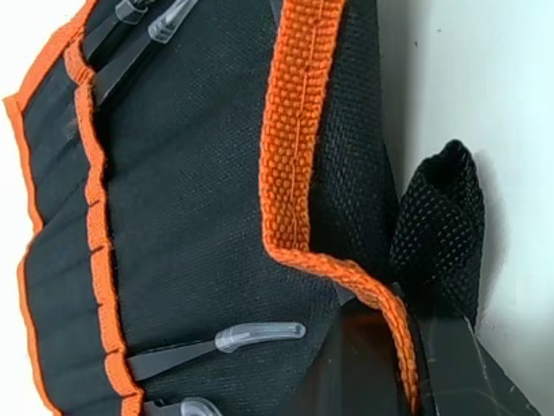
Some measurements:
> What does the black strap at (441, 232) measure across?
1.4cm.
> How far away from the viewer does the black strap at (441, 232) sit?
8.7cm.
